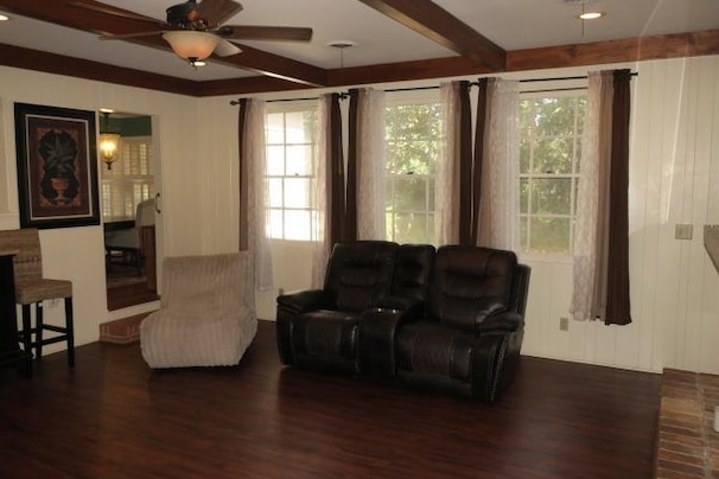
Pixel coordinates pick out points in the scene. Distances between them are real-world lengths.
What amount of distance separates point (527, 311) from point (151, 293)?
4.23 metres

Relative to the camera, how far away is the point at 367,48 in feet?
15.6

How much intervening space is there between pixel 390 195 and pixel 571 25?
2.19 meters

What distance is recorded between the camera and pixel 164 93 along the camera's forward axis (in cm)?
613

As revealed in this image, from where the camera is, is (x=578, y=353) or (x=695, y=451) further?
(x=578, y=353)

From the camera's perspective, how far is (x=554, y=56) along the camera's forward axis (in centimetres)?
475

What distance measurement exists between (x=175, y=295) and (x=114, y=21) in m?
2.27

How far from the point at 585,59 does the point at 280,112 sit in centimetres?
296

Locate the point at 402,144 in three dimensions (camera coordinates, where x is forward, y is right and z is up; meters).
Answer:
(5.52, 0.40, 0.88)

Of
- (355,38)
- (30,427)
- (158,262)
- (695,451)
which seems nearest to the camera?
(695,451)

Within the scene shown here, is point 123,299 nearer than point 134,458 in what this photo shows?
No

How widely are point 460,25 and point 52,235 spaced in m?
3.77

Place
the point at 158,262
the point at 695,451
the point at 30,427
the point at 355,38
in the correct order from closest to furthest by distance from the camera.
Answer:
the point at 695,451 < the point at 30,427 < the point at 355,38 < the point at 158,262

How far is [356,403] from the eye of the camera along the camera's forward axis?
4.00m

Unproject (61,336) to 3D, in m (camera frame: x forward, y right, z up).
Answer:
(4.94, -2.46, -0.80)

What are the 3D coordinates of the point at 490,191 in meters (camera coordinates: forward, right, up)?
(4.93, 1.07, 0.39)

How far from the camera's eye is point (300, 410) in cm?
388

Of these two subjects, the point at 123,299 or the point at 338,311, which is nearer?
the point at 338,311

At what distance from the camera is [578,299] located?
4725 mm

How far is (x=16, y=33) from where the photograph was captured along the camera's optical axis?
4248mm

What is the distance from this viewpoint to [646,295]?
462cm

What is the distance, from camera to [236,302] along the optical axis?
4929 millimetres

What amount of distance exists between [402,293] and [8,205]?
10.7 feet
